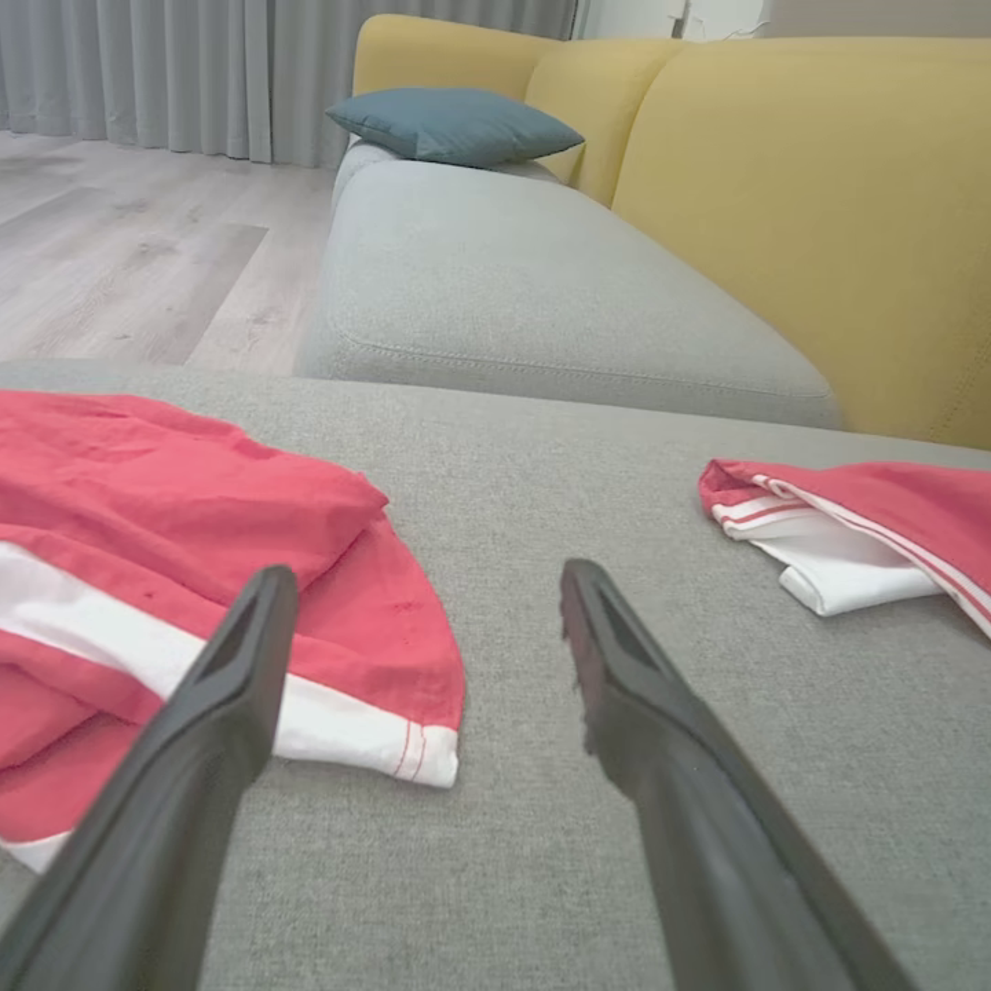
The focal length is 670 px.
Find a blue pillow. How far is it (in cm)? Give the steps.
Position in the image: (475, 128)
Endpoints: (344, 127), (569, 127)
Size in pixels = 569 − 344 = 225 px
Real size ≈ 55.4 cm
Distance from the camera = focal length × real size / size in pixels = 670 × 55.4 / 225 = 165.0 cm
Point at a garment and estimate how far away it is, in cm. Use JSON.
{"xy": [35, 531], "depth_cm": 20.8}
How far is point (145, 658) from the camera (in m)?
0.195
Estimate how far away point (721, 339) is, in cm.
69.3
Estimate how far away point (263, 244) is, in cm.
205.3
